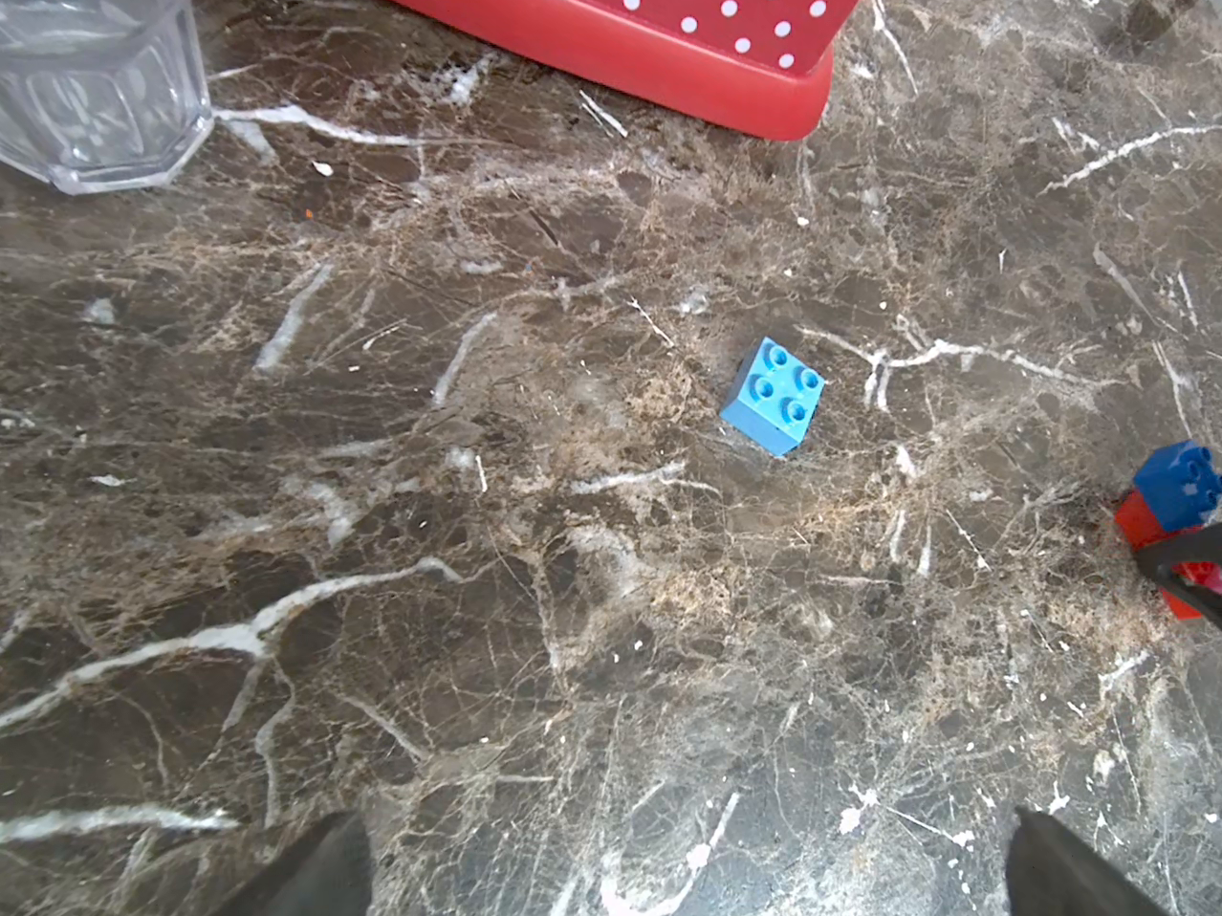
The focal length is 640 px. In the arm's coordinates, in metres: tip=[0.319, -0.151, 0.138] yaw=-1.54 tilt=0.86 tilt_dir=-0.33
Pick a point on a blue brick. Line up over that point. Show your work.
Blue brick: at (775, 395)
Where the gripper would land: (539, 778)
Offset right in the image ≈ 0.080 m
Offset up in the image ≈ 0.133 m
Image right, in the arm's axes = (cos(yaw), sin(yaw)) = (cos(-1.54), sin(-1.54)) = (0.031, -1.000)
Image up, in the arm's axes = (-sin(yaw), cos(yaw)) = (1.000, 0.031)
Move = offset right * image right + offset up * image up = 0.080 * (0.031, -1.000) + 0.133 * (1.000, 0.031) = (0.135, -0.076) m
New position = tip + move = (0.319, -0.151) + (0.135, -0.076) = (0.454, -0.227) m
Length of the move = sqrt(0.135^2 + (-0.076)^2) = 0.155 m
Lined up before the move (within 0.02 m)? 0.155 >= 0.02, so no
